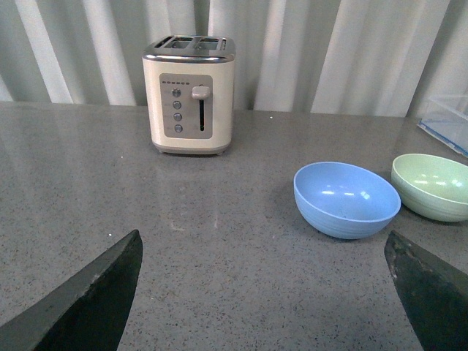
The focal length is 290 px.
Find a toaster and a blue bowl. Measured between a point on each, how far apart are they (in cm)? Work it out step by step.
Toaster: pixel (189, 69), depth ~ 44.5 cm
Blue bowl: pixel (348, 202), depth ~ 42.2 cm
Difference in the image plane ~ 31.0 cm
Depth difference = 44.5 - 42.2 = 2.3 cm
Straight-line distance = sqrt(difference in the image plane**2 + depth difference**2) = sqrt(31.0**2 + 2.3**2) = 31.1 cm
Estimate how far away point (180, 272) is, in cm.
31.9
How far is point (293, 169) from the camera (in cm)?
52.3
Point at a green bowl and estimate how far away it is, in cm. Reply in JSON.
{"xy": [431, 183], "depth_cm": 46.3}
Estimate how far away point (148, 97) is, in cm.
48.8
